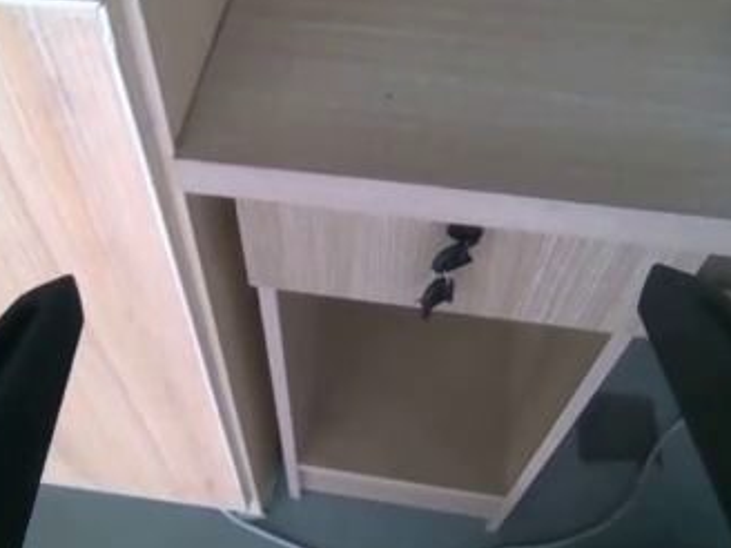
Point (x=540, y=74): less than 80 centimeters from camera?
yes
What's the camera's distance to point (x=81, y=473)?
Point (x=81, y=473) sits about 87.2 centimeters away.
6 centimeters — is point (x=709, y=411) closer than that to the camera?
no
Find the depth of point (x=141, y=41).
Estimated at 35.9 centimeters.
